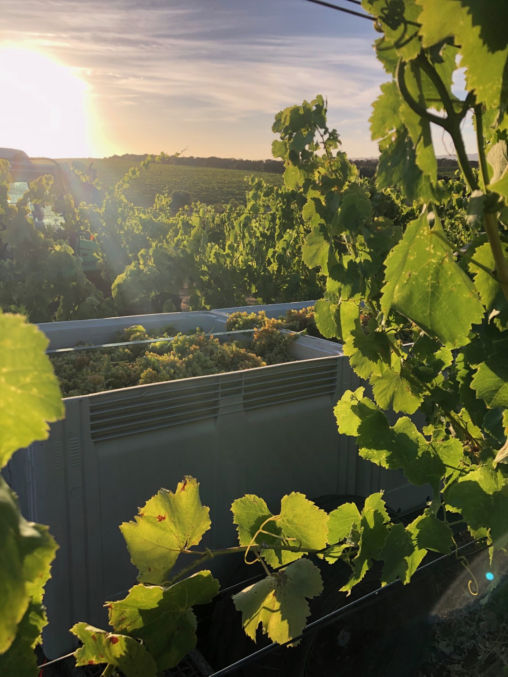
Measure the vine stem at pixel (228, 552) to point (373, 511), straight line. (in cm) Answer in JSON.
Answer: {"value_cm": 26}
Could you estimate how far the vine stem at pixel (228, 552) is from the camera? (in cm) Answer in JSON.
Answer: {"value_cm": 138}
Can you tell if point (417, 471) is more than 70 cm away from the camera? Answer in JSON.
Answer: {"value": true}
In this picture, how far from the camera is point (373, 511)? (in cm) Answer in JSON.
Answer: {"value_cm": 148}
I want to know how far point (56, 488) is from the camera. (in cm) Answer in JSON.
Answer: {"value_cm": 206}
